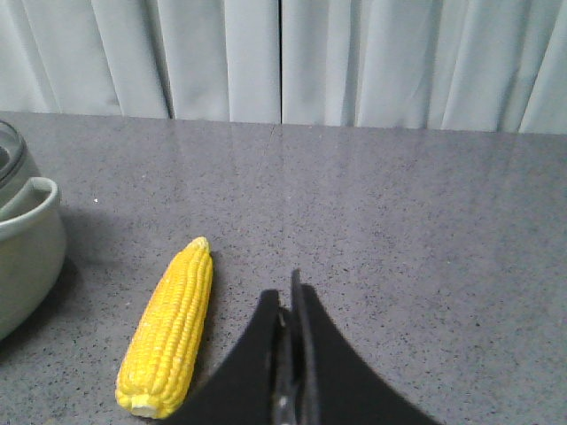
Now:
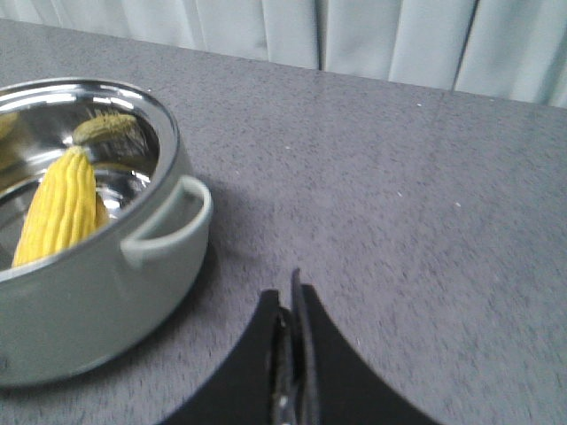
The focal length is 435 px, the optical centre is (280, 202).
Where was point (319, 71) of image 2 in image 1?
[170, 119]
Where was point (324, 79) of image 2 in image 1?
[175, 124]
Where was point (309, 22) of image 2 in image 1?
[153, 78]
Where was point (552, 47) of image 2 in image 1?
[342, 81]
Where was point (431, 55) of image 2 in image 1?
[258, 96]
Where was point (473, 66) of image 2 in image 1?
[291, 102]
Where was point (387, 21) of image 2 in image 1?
[218, 73]
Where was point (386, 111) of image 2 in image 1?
[229, 142]
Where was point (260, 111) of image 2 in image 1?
[117, 152]
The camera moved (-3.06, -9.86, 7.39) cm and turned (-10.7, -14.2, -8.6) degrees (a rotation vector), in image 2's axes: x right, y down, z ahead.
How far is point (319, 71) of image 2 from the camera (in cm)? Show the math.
Same point in image 1: (170, 119)
Lens distortion: small
Without the rotation = (170, 119) rotated by (10.7, 14.2, 8.6) degrees = (297, 26)
Shift in y = 26 - 71 = -45 px
Pixels from centre = 26 - 202 = -176 px
Depth = (focal length * move down - pixels from centre * move ahead) / shift = (435 * (-9.86) - (-176) * 7.39) / (-45) = (-4289.1 - (-1300.64)) / (-45) = -2988.46 / (-45) = 66.4 cm
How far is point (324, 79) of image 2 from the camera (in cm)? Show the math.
Same point in image 1: (175, 124)
Lens distortion: small
Without the rotation = (175, 124) rotated by (10.7, 14.2, 8.6) degrees = (301, 32)
Shift in y = 32 - 79 = -47 px
Pixels from centre = 32 - 202 = -170 px
Depth = (focal length * move down - pixels from centre * move ahead) / shift = (435 * (-9.86) - (-170) * 7.39) / (-47) = (-4289.1 - (-1256.3)) / (-47) = -3032.8 / (-47) = 64.5 cm
